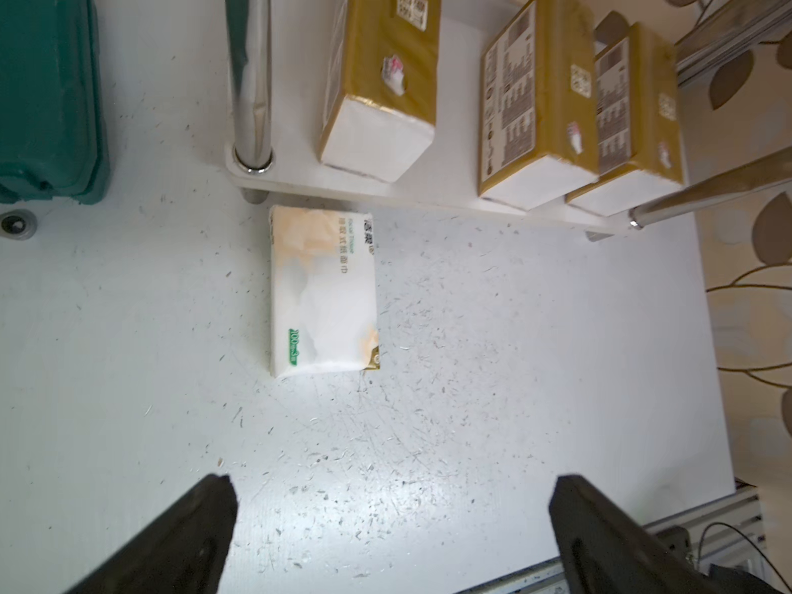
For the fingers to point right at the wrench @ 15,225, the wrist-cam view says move up.
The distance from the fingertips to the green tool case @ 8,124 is 315 mm.
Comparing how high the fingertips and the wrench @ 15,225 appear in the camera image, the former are lower.
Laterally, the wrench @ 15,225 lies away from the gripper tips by 286 mm left.
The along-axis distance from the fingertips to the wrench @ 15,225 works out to 189 mm.
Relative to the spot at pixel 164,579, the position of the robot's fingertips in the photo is higher.
